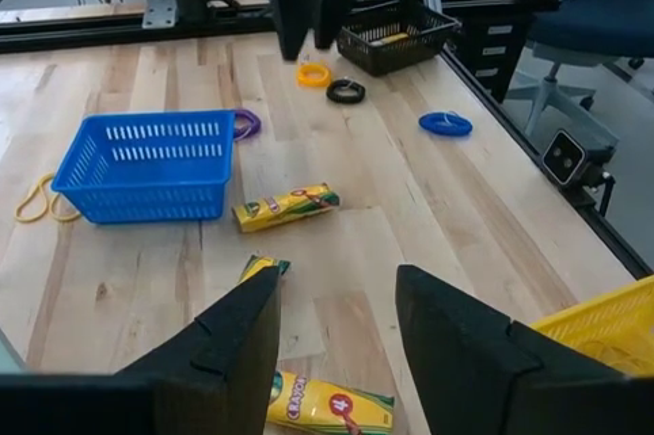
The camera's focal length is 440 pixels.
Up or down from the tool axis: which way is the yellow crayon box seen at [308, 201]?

Down

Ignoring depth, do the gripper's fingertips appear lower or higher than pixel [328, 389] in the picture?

Higher

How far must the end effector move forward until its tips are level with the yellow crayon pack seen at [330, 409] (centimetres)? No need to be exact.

Approximately 12 centimetres

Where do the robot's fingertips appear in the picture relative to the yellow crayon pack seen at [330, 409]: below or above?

Above

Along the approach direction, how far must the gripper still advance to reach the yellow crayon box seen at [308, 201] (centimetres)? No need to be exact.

Approximately 29 centimetres

